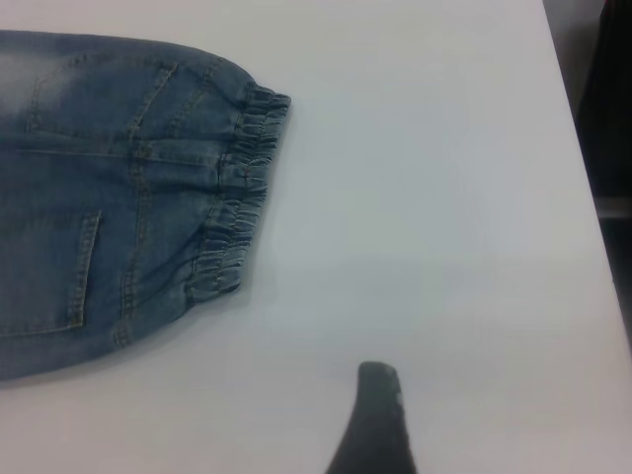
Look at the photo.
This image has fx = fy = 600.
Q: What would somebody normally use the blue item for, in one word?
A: Wearing
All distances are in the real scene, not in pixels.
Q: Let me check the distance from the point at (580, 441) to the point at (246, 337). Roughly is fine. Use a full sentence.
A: Measured point to point, the point at (580, 441) and the point at (246, 337) are 23 cm apart.
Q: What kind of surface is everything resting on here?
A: It is a smooth, plain white tabletop.
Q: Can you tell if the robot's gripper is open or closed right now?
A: It looks closed
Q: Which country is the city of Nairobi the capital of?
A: Kenya
